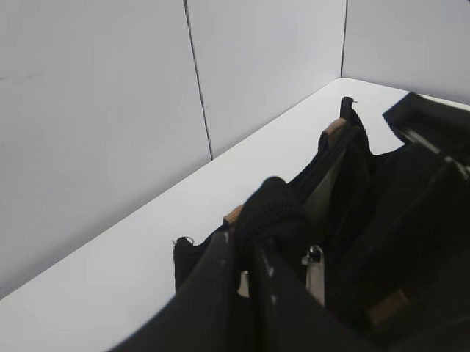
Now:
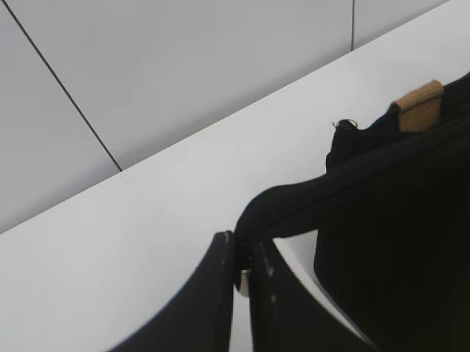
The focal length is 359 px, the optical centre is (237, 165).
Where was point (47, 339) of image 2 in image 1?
out of view
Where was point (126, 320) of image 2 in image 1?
out of view
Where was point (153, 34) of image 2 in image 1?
out of view
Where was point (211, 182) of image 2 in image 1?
[57, 308]
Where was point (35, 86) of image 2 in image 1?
out of view
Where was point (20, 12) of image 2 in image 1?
out of view
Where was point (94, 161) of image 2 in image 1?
out of view
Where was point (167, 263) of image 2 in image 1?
out of view
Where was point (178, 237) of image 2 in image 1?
out of view
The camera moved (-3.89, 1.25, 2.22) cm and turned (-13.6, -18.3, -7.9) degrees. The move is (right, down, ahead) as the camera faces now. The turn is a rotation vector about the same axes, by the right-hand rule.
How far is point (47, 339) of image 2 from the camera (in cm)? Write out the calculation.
In image 1: out of view, so can't triangulate
Depth ≈ 34.6 cm
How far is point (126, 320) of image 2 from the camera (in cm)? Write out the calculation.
In image 1: out of view, so can't triangulate
Depth ≈ 34.6 cm
